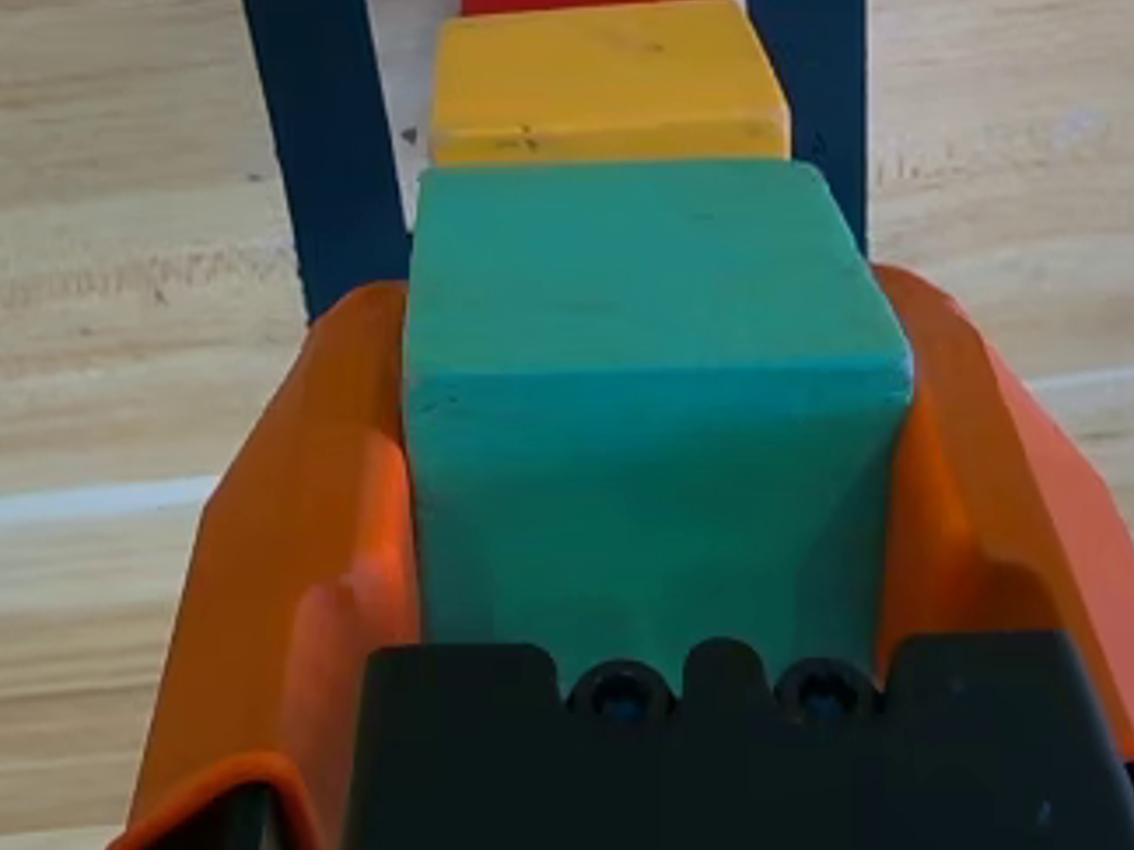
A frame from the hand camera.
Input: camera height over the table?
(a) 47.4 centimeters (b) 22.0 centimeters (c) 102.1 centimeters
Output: b
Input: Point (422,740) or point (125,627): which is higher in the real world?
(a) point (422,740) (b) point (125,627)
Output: a
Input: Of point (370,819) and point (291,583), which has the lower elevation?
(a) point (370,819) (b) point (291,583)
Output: b
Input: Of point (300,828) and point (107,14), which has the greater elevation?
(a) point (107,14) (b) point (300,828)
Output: b
